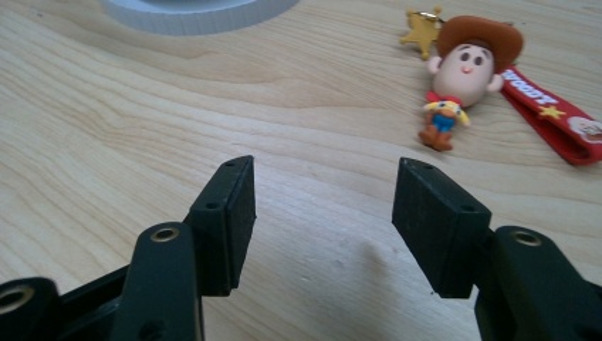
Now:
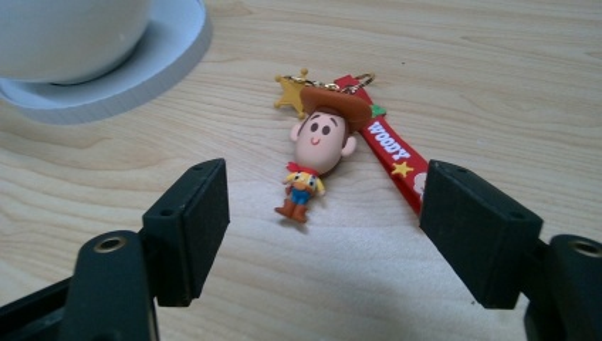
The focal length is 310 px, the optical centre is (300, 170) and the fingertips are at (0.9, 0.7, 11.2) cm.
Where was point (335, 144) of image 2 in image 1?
[484, 78]
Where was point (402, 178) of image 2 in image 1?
[553, 120]
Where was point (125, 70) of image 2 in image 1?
out of view
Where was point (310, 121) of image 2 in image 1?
[457, 52]
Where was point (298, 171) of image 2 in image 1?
[442, 100]
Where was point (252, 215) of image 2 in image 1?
[386, 139]
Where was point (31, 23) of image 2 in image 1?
out of view
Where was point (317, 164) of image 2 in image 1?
[466, 93]
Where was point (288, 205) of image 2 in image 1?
[433, 131]
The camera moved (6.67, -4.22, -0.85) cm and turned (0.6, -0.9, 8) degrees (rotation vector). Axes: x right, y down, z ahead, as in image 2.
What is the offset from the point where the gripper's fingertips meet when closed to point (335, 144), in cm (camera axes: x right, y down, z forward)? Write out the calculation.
Match in image 1: (484, 78)
Lens distortion: small
With the camera's turn undone = (484, 78) rotated by (-0.6, 0.9, -8) degrees = (475, 56)
Parallax in x = 475 - 335 = 140 px
Pixels from centre = 475 - 300 = 175 px
Depth = (focal length * move right - pixels from centre * move ahead) / parallax = (310 * 6.67 - 175 * (-0.85)) / 140 = (2067.7 - (-148.75)) / 140 = 2216.45 / 140 = 15.8 cm
Right of the camera = (x - centre x) * depth / focal length = (335 - 300) * 15.8 / 310 = 1.8 cm
Down from the camera = (y - centre y) * depth / focal length = (144 - 170) * 15.8 / 310 = -1.3 cm
From the fingertips = (right, down, depth) - fingertips = (1.8, -1.3, 15.8) - (0.9, 0.7, 11.2) = (0.9, -2.0, 4.6) cm
Between the fingers? no
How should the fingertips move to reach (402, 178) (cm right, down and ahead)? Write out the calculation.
Match in image 1: (553, 120)
Lens distortion: small
With the camera's turn undone = (553, 120) rotated by (-0.6, 0.9, -8) degrees = (551, 87)
Parallax in x = 551 - 402 = 149 px
Pixels from centre = 551 - 300 = 251 px
Depth = (focal length * move right - pixels from centre * move ahead) / parallax = (310 * 6.67 - 251 * (-0.85)) / 149 = (2067.7 - (-213.35)) / 149 = 2281.05 / 149 = 15.3 cm
Right of the camera = (x - centre x) * depth / focal length = (402 - 300) * 15.3 / 310 = 5.0 cm
Down from the camera = (y - centre y) * depth / focal length = (178 - 170) * 15.3 / 310 = 0.4 cm
From the fingertips = (right, down, depth) - fingertips = (5.0, 0.4, 15.3) - (0.9, 0.7, 11.2) = (4.1, -0.3, 4.1) cm
Between the fingers? no
